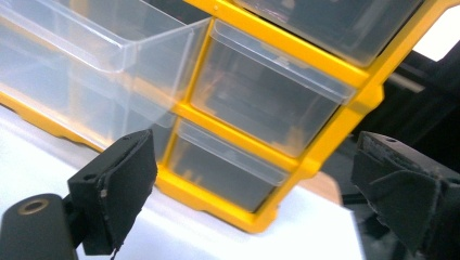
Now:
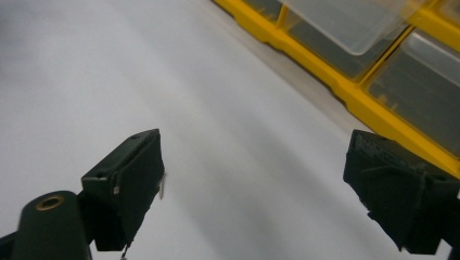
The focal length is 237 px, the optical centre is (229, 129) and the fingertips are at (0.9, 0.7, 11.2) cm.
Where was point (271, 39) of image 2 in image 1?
[68, 133]
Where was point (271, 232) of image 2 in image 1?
out of view
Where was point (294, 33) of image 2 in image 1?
[94, 125]
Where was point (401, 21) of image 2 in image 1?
[170, 111]
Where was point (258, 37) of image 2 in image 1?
[51, 131]
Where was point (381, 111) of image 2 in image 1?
[188, 186]
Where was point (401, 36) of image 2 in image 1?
[175, 125]
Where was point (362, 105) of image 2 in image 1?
[172, 185]
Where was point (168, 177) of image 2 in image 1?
out of view
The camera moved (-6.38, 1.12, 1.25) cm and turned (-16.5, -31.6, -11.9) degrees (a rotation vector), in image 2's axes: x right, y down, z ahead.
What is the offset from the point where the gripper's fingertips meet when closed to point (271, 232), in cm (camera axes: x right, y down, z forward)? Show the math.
Same point in image 1: out of view, so can't triangulate
Estimated depth: about 20.9 cm
Right of the camera: about 3.8 cm
Down from the camera: about 9.2 cm
From the fingertips = (right, down, depth) - fingertips = (3.8, 9.2, 20.9) - (0.9, 0.7, 11.2) = (2.9, 8.5, 9.7) cm
Would closing now pinch that exact spot? no
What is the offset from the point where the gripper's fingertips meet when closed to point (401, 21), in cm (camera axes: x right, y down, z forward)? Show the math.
Same point in image 1: (170, 111)
Lens distortion: small
With the camera's turn undone = (170, 111) rotated by (16.5, 31.6, 11.9) degrees = (318, 38)
Disparity in x = 318 - 401 = -83 px
Pixels from centre = 318 - 229 = 89 px
Depth = (focal length * move right - pixels from centre * move ahead) / disparity = (237 * (-6.38) - 89 * 1.25) / (-83) = (-1512.06 - 111.25) / (-83) = -1623.31 / (-83) = 19.6 cm
Right of the camera: about 14.5 cm
Down from the camera: about -9.1 cm
From the fingertips = (right, down, depth) - fingertips = (14.5, -9.1, 19.6) - (0.9, 0.7, 11.2) = (13.6, -9.8, 8.4) cm
Would closing now pinch that exact spot? no
